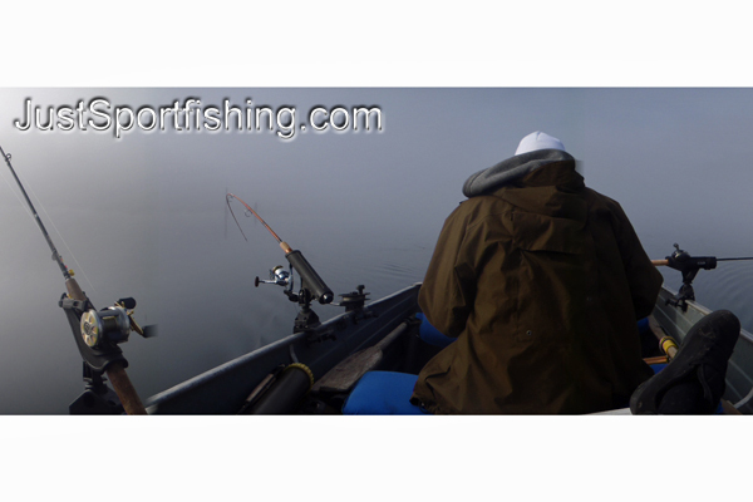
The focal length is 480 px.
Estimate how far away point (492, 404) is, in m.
1.28
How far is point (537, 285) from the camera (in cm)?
123.2
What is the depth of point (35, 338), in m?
1.98
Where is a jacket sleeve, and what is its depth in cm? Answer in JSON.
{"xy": [448, 280], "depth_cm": 127.7}
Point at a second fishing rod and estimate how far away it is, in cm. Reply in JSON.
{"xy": [300, 267], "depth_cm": 219.0}
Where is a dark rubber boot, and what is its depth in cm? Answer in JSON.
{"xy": [692, 370], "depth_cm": 114.9}
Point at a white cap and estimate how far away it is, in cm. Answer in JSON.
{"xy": [539, 143], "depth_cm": 132.2}
